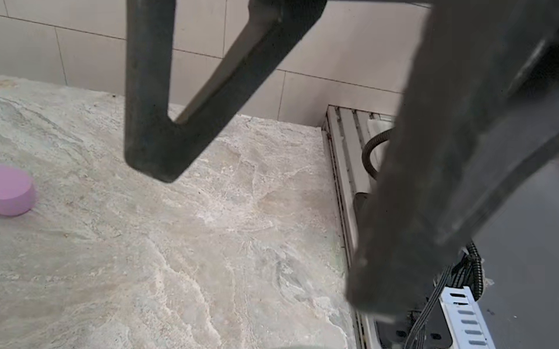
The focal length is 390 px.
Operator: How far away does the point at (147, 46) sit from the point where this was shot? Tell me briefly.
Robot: Roughly 0.099m from the viewpoint.
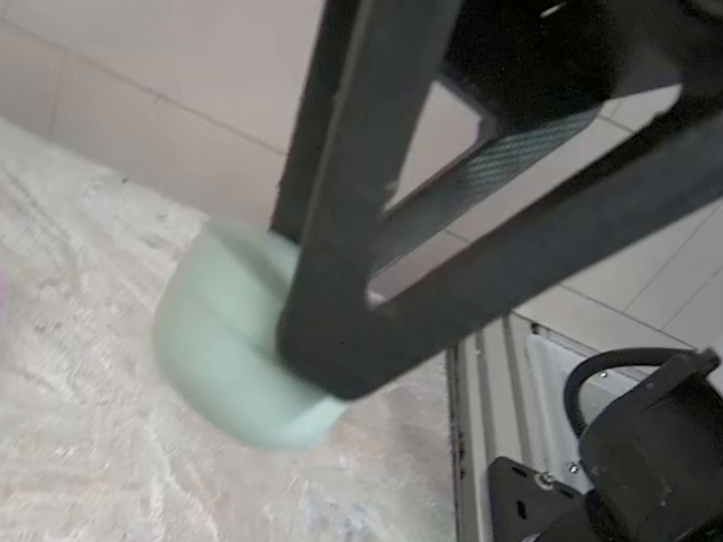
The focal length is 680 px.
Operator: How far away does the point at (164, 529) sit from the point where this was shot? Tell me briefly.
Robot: Roughly 0.326m from the viewpoint.
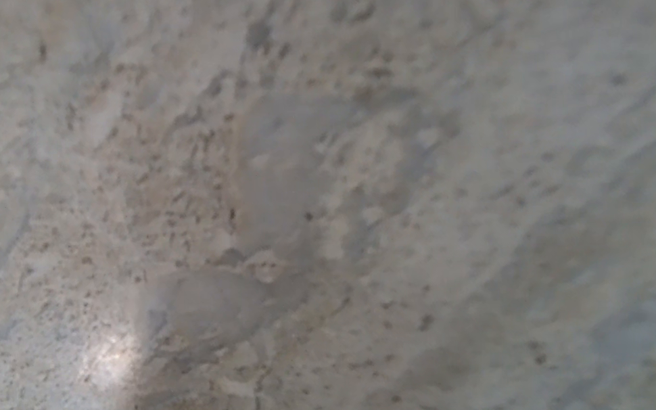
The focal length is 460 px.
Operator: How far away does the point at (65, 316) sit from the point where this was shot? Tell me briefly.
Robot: Roughly 0.068m from the viewpoint.
